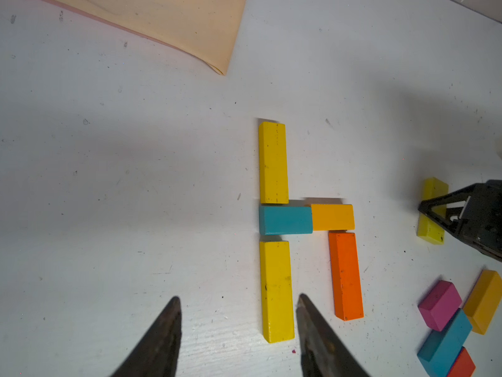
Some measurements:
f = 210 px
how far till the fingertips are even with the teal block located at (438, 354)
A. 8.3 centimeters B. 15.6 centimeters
A.
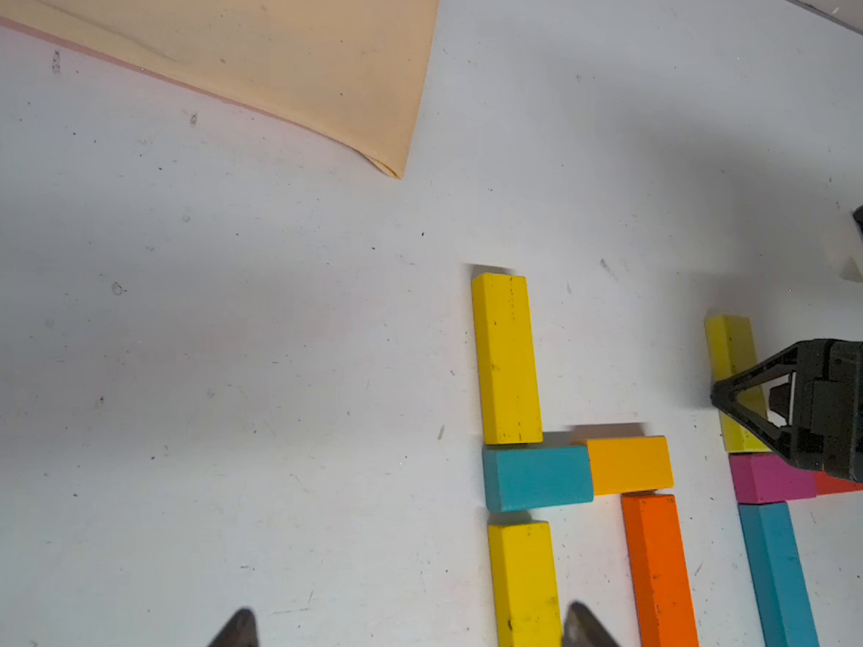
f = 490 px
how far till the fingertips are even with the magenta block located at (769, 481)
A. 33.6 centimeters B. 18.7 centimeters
B.
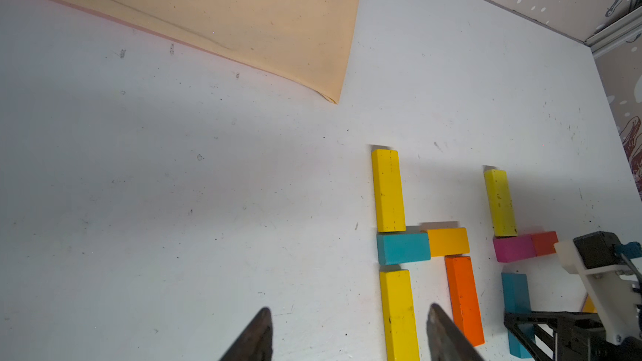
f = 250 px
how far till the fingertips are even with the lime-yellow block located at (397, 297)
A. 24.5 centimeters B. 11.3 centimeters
B.
